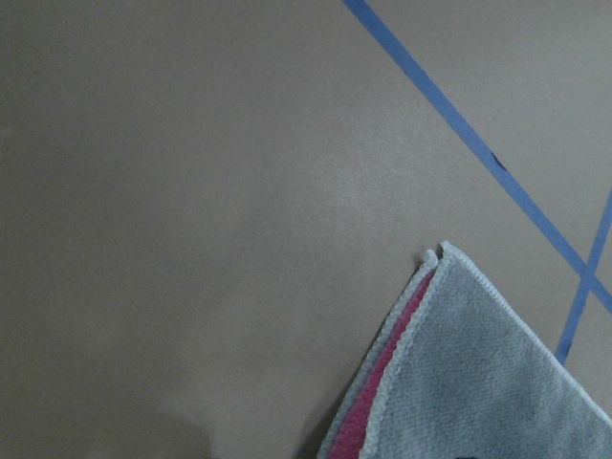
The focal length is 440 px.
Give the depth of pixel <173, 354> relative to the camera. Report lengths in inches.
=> Close to 5.8in.
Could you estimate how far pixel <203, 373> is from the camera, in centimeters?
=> 15.2cm from the camera.
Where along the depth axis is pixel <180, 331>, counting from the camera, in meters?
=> About 0.149m.
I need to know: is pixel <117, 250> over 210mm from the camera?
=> nope
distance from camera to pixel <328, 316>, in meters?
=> It's about 0.176m away.
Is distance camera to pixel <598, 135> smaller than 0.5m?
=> yep
